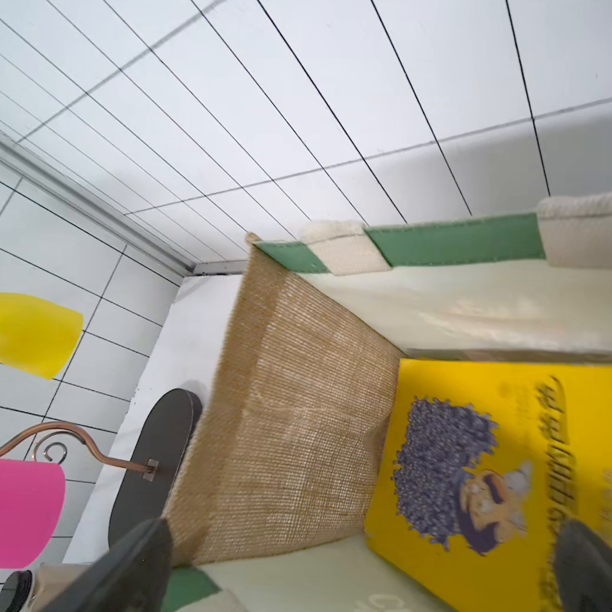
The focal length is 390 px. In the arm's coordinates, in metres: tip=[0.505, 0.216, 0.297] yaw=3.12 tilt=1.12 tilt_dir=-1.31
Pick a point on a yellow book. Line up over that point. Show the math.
Yellow book: at (520, 447)
Going straight down, the gripper lands at: (519, 573)
Error right in the picture: about 0.016 m
Error up in the picture: about 0.063 m
Picture right, in the arm's axes = (cos(yaw), sin(yaw)) = (cos(3.12), sin(3.12)) = (-1.000, 0.022)
Picture up, in the arm's axes = (-sin(yaw), cos(yaw)) = (-0.022, -1.000)
Move = error right * picture right + error up * picture up = 0.016 * (-1.000, 0.022) + 0.063 * (-0.022, -1.000) = (-0.017, -0.063) m
New position = tip + move = (0.505, 0.216) + (-0.017, -0.063) = (0.488, 0.153) m
Length of the move = sqrt((-0.017)^2 + (-0.063)^2) = 0.065 m
Lined up to begin with (within 0.02 m)? 0.065 >= 0.02, so no
